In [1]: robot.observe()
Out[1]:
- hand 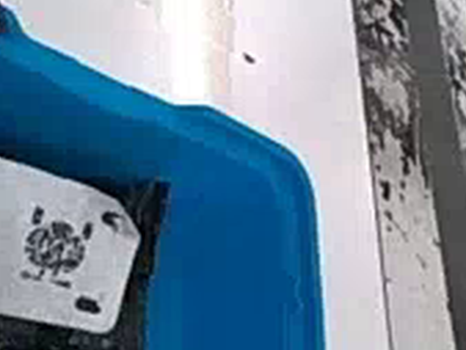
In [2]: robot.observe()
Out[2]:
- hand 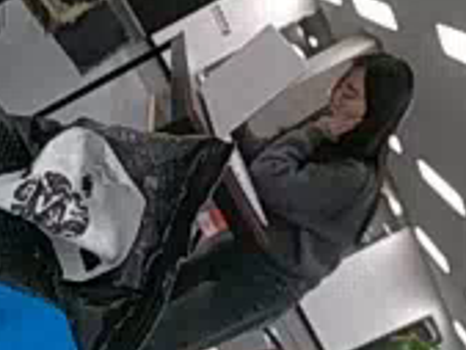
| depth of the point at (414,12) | 508.1 cm |
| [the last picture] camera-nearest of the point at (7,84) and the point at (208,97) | the point at (208,97) |
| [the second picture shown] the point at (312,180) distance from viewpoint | 155.9 cm |
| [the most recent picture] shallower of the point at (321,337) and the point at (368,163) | the point at (368,163) |
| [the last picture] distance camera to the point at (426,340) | 808.4 cm |
